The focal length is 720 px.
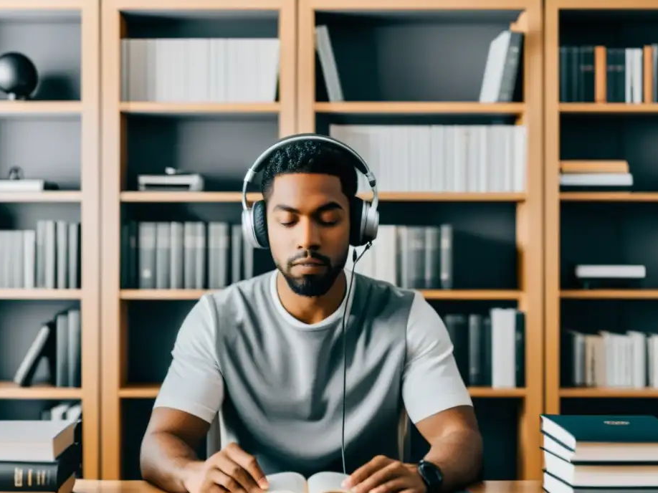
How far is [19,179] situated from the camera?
9.00 feet

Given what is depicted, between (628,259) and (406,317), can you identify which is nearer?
(406,317)

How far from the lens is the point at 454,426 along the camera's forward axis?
1398mm

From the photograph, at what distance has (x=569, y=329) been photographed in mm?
2818

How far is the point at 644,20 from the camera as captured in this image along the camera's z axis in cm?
281

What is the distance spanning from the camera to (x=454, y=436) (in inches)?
53.6

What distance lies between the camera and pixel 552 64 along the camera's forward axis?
2.58m

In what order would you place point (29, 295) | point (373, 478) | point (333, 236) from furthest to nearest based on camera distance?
point (29, 295) → point (333, 236) → point (373, 478)

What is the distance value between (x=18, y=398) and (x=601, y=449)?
83.6 inches

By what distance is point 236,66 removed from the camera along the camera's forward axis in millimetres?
2606

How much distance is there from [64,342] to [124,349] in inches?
8.3

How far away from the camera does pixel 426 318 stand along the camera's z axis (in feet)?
5.17

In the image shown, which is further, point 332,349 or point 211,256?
point 211,256

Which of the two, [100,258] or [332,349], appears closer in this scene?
[332,349]

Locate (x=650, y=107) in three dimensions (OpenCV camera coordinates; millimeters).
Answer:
(1155, -498, 2587)

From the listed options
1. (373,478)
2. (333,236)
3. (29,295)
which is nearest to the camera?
(373,478)

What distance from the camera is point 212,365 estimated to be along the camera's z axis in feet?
4.94

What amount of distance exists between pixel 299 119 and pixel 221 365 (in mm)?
1266

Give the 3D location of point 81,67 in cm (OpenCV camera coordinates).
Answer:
(-96, -69, 277)

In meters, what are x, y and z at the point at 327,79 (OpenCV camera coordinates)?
(-0.01, -0.61, 2.60)

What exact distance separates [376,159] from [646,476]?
5.38 feet

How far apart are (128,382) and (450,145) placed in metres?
1.53

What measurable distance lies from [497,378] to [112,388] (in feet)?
4.52
